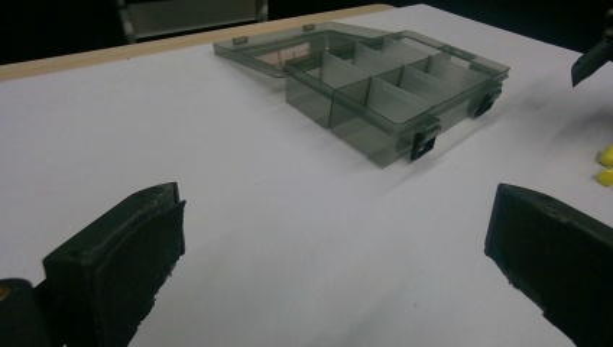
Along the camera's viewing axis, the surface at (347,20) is 20.8 in out.
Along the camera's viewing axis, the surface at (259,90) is 12.8 in out.
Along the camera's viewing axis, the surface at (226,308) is 6.3 in out.
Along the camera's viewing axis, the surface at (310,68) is 12.3 in out.
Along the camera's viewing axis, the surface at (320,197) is 8.7 in out.
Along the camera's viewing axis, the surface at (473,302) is 6.8 in out.
